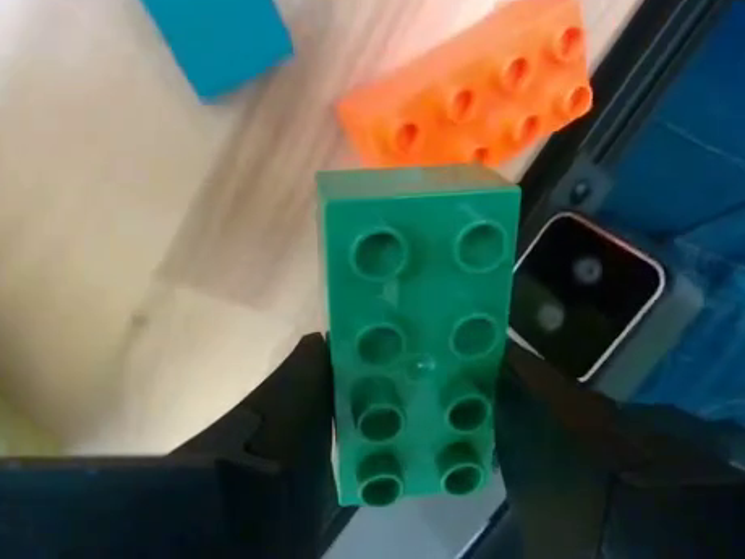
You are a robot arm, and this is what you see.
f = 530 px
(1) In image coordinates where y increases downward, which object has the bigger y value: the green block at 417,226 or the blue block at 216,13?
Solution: the green block
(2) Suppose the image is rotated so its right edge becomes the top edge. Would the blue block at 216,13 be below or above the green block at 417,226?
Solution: below
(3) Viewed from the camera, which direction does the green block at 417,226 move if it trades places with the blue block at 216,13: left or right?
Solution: left
